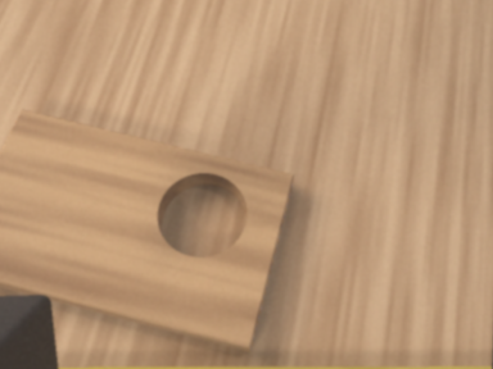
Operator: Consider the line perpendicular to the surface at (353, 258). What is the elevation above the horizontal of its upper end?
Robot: 90 degrees
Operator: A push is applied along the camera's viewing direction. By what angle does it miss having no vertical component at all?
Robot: 67 degrees
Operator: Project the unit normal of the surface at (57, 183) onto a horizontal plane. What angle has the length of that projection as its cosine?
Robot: 90 degrees
